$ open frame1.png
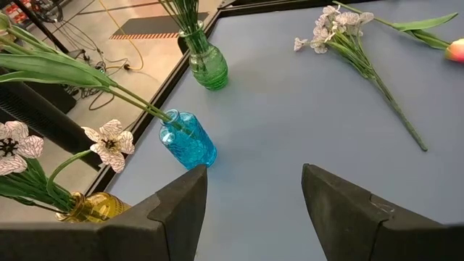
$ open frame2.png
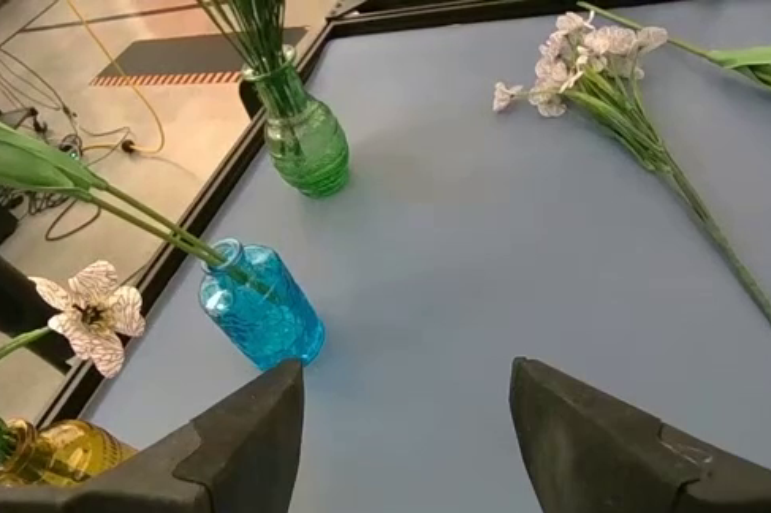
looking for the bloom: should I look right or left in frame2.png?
Left.
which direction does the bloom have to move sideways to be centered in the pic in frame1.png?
Right.
